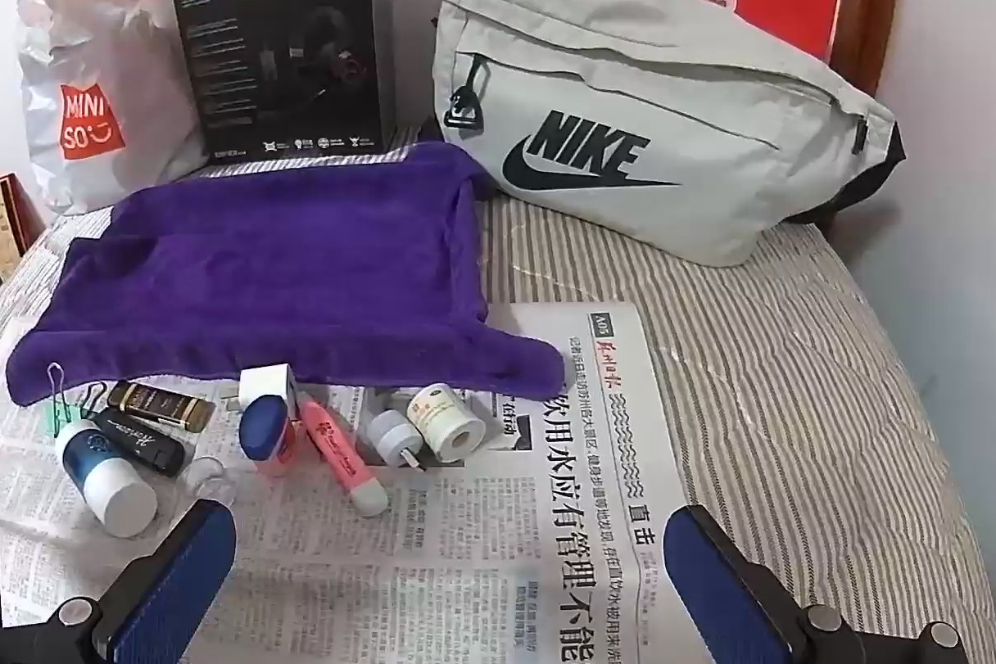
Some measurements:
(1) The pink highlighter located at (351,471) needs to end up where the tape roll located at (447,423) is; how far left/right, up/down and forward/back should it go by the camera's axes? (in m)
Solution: 0.048m right, then 0.025m up, then 0.000m back
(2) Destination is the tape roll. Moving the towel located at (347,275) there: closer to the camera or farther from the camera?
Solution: closer
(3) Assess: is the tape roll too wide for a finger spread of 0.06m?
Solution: no
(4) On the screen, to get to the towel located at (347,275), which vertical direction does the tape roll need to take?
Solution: up
